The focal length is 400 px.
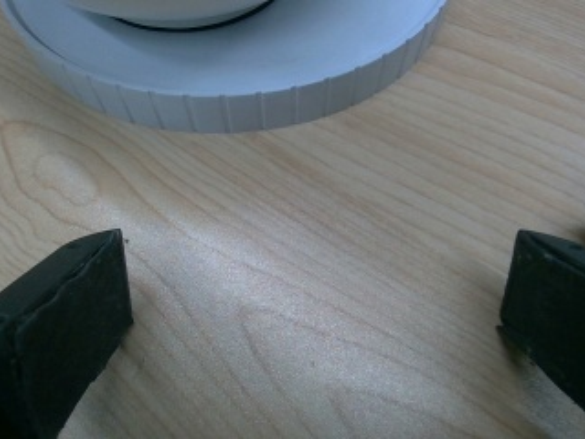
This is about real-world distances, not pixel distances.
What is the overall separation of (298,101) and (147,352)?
0.08m

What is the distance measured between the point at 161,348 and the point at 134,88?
0.07m

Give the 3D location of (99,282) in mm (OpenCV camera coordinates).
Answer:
(-34, 11, 70)

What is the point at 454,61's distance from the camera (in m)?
0.14

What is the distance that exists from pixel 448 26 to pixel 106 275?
5.59 inches

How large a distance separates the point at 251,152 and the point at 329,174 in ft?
0.08

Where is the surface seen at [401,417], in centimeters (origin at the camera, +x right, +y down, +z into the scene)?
(2.4, 4.3, 8.7)

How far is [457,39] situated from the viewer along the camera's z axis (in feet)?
0.47

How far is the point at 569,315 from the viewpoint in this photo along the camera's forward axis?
7.1 centimetres

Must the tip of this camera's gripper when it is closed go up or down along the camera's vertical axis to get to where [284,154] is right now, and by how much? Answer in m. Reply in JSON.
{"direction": "up", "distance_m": 0.026}

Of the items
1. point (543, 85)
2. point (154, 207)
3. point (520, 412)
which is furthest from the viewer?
point (543, 85)

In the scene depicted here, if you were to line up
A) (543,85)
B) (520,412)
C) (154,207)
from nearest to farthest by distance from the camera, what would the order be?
(520,412)
(154,207)
(543,85)

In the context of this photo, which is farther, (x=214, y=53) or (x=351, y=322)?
(x=214, y=53)

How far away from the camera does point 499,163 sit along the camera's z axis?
4.64 inches

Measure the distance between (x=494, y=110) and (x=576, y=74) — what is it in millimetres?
36

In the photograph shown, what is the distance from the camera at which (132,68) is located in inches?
4.57

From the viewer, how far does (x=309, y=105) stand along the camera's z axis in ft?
0.39

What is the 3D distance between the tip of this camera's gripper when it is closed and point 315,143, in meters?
0.03

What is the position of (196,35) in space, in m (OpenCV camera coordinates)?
(-0.030, -0.058, 0.124)

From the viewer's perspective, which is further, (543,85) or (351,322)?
(543,85)

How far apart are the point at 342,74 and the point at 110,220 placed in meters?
0.08

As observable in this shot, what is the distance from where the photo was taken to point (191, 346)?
9.3 centimetres

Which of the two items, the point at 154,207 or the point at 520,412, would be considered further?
the point at 154,207

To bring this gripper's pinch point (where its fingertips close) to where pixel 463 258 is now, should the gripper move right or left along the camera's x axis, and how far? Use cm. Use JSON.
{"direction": "right", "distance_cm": 3.9}

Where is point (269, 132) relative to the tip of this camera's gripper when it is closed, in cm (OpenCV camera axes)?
(-1.3, -3.3, 0.9)

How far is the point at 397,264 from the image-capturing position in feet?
0.34

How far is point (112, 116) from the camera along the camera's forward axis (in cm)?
12.3
